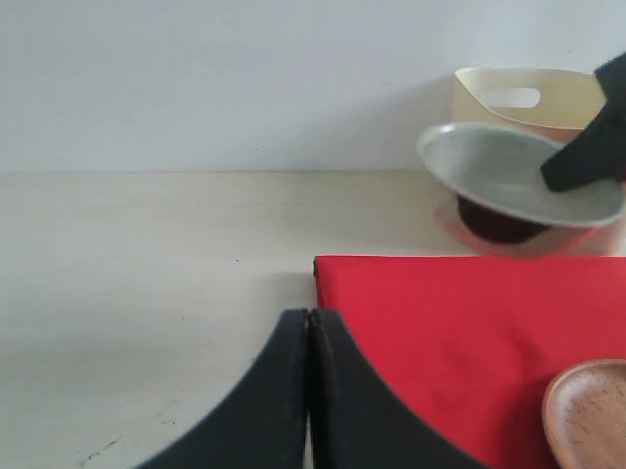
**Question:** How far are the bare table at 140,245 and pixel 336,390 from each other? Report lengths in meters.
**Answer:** Roughly 0.466m.

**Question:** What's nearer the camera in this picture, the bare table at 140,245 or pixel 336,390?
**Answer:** Going with pixel 336,390.

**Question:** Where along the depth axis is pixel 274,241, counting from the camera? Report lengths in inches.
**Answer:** Depth: 20.4in.

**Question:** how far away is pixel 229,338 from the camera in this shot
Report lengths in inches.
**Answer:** Roughly 15.6in.

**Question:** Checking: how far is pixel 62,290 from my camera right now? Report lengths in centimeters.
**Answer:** It's about 44.7cm away.

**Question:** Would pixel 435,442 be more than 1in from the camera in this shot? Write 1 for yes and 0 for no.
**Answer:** 1

